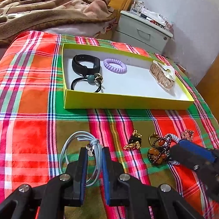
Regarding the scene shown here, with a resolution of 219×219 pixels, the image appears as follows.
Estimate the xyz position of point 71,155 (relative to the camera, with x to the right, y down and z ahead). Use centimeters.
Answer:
(-4.2, 5.2, 13.8)

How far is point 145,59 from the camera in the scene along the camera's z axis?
329 mm

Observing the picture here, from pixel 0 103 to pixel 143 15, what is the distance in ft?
3.78

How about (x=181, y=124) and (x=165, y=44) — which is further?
(x=165, y=44)

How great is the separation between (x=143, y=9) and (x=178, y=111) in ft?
3.44

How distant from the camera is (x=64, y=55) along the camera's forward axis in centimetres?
25.2

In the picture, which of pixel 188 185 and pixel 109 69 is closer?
pixel 188 185

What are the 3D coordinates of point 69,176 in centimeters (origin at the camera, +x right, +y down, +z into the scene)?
(-2.5, 4.3, 7.5)

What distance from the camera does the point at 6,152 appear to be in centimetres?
10.8

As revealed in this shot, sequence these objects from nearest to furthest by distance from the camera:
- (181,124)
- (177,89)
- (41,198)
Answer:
(41,198) < (181,124) < (177,89)

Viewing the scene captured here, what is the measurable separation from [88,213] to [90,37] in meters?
0.76

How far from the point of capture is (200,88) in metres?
1.22

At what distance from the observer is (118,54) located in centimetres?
29.9

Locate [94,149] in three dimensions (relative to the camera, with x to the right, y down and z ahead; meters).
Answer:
(-0.015, 0.038, 0.125)

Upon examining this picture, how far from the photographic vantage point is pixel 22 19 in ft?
1.08

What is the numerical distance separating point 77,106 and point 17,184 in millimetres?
124

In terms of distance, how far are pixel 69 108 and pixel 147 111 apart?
0.445 feet

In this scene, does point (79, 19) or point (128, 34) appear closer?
point (79, 19)

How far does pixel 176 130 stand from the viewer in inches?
8.99

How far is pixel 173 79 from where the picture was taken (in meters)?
0.28

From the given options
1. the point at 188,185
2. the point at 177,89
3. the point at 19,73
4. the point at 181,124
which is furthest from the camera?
the point at 177,89

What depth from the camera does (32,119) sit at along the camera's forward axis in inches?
5.72

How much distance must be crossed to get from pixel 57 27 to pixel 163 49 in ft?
2.45
